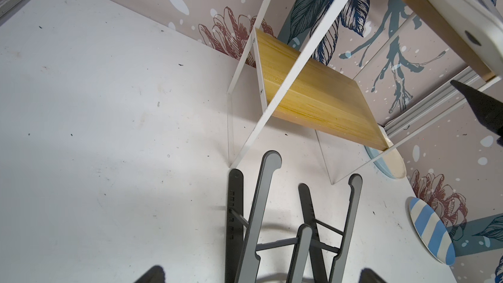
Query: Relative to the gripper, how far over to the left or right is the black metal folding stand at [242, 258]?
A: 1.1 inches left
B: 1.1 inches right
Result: A: 1.1 inches left
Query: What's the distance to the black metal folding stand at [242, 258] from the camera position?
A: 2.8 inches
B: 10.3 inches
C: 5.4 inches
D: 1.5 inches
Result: B: 10.3 inches
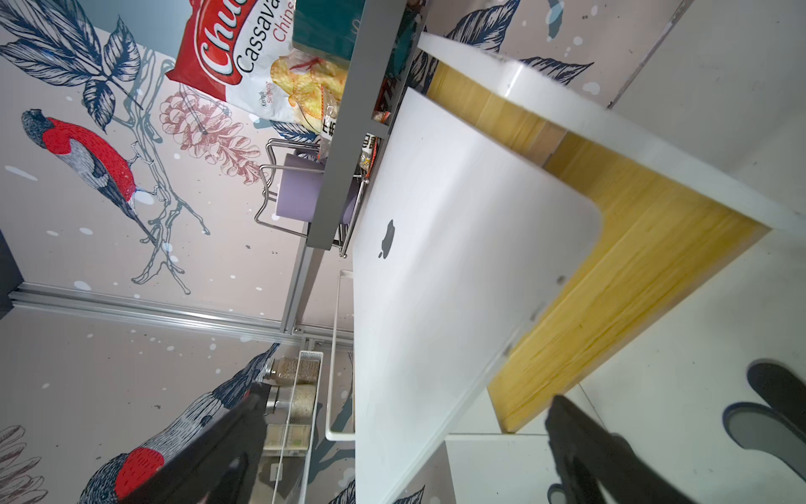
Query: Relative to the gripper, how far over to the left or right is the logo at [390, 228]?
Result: 0.5 inches left
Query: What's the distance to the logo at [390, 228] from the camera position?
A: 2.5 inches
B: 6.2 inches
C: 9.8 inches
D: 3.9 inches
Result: C: 9.8 inches
